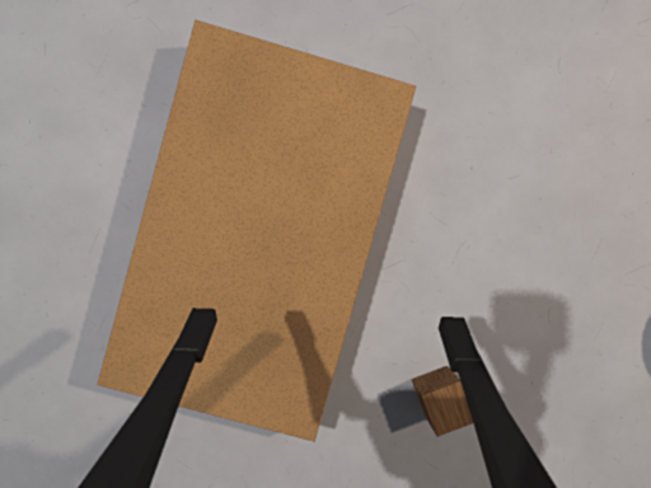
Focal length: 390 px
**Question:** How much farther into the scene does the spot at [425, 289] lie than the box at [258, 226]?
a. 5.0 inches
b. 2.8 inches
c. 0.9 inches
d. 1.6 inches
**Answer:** d

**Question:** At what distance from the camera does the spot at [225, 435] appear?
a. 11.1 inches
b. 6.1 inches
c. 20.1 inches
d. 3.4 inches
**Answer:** a

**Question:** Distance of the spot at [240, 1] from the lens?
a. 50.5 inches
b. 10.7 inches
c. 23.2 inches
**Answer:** b

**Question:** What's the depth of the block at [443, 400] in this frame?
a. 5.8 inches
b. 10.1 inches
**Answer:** b

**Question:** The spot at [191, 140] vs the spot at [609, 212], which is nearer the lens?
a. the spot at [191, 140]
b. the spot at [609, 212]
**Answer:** a

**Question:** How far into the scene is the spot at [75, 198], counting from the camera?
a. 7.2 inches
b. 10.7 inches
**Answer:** b

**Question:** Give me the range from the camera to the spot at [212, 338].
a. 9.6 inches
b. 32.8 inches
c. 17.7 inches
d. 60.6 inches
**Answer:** a

